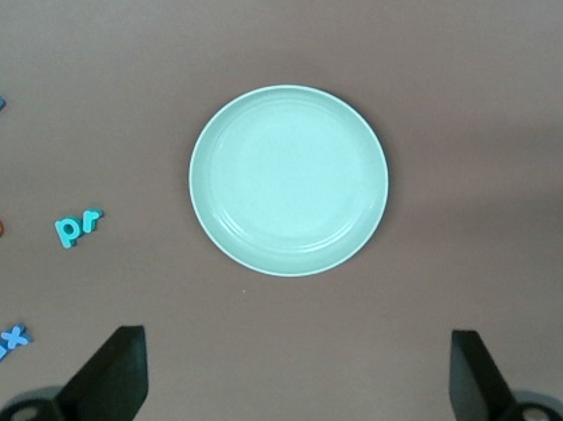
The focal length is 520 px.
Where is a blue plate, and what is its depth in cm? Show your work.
Position in the image: (288, 170)
Edges: (190, 181), (387, 181)
Apparent size = 387 - 190 = 197 px
Physical size ≈ 19.6 cm
Distance = focal length * physical size / apparent size = 520 * 19.6 / 197 = 51.7 cm
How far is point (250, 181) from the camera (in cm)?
53.6
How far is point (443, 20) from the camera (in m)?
0.50
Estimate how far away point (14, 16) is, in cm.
50.5
